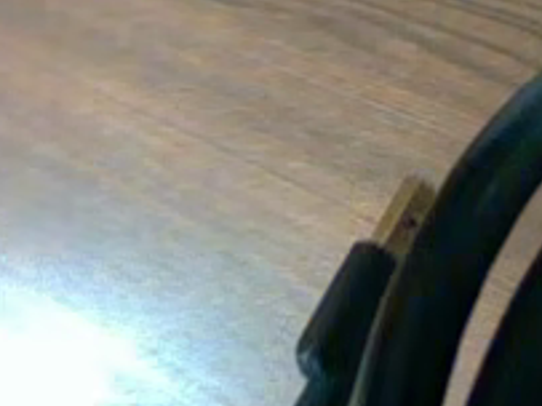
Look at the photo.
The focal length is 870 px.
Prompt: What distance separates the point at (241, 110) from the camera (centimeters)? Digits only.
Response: 40.3

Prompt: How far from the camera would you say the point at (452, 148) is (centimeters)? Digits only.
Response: 33.8

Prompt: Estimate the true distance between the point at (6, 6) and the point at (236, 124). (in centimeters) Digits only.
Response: 18.3

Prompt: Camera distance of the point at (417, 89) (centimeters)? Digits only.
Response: 35.6

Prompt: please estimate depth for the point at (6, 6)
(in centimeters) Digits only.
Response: 51.6

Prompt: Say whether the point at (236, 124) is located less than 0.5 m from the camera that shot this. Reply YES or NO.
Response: YES.

